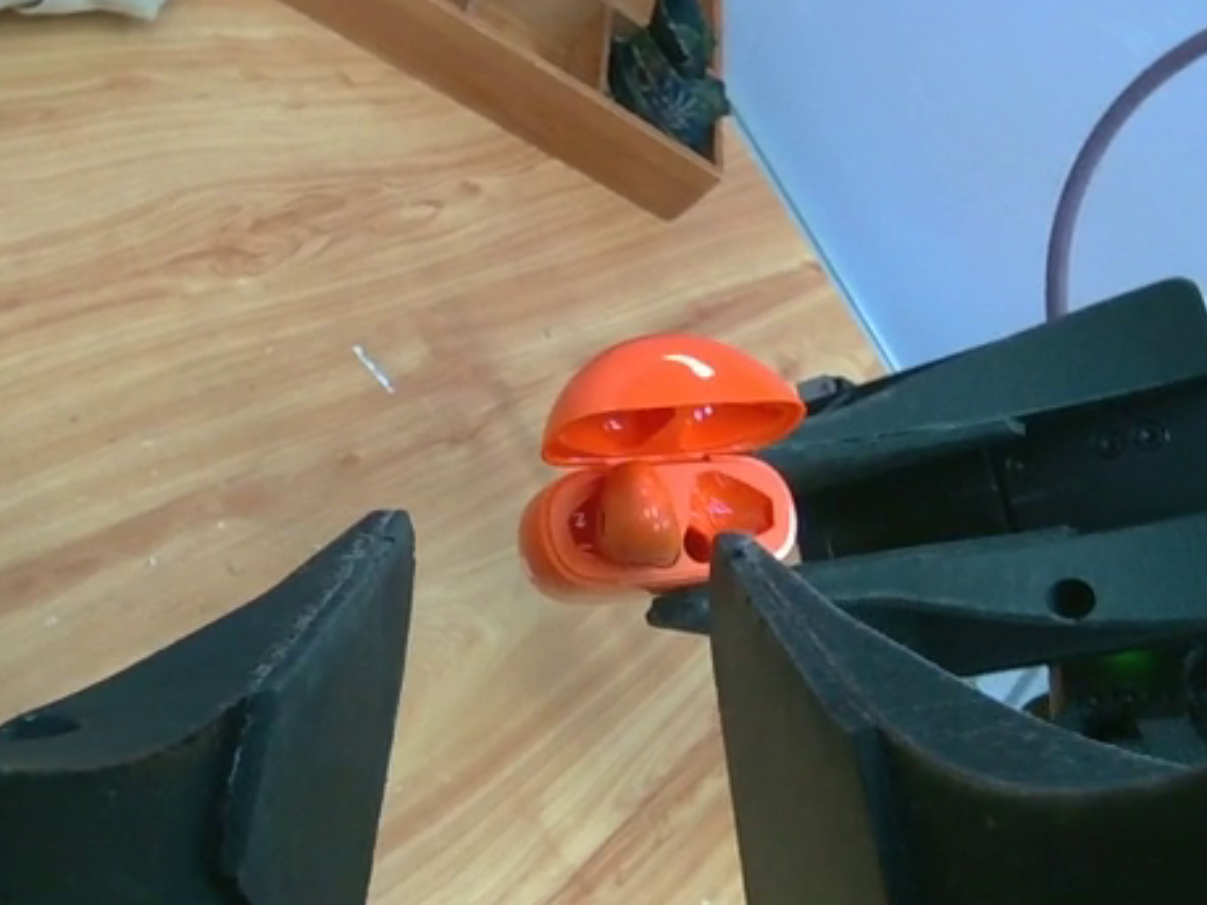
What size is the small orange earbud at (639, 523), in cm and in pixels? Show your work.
True span ≈ 1.7 cm
Endpoints: (639, 461), (639, 564)
Span in pixels = 564 − 461 = 103 px
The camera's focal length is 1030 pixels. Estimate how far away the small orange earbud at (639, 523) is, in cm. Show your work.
Depth = focal length × true span ÷ span in pixels = 1030 × 1.7 ÷ 103 = 17.0 cm
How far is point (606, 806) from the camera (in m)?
0.436
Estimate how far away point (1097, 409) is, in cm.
21.5
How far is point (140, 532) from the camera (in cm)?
36.9
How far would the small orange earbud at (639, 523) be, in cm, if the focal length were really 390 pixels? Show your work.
Depth = focal length × true span ÷ span in pixels = 390 × 1.7 ÷ 103 = 6.4 cm
